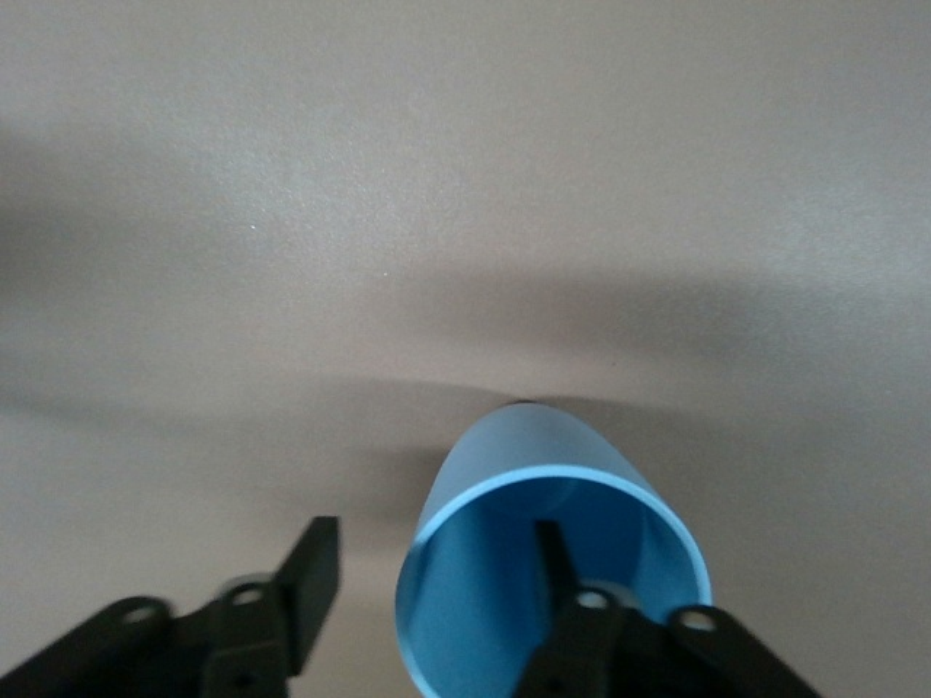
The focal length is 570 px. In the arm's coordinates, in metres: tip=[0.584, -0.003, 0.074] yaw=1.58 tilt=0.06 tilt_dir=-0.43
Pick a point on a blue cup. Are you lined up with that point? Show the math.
Blue cup: at (528, 464)
Going straight down, the gripper lands at: (434, 568)
Offset right in the image ≈ 0.026 m
Offset up in the image ≈ 0.037 m
Image right, in the arm's axes = (cos(yaw), sin(yaw)) = (cos(1.58), sin(1.58)) = (-0.009, 1.000)
Image up, in the arm's axes = (-sin(yaw), cos(yaw)) = (-1.000, -0.009)
Move = offset right × image right + offset up × image up = 0.026 × (-0.009, 1.000) + 0.037 × (-1.000, -0.009) = (-0.037, 0.026) m
Target = tip + move = (0.584, -0.003) + (-0.037, 0.026) = (0.547, 0.023) m
Length of the move = √((-0.037)² + 0.026²) = 0.045 m
Lined up (within 0.02 m)? 0.045 ≥ 0.02, so no
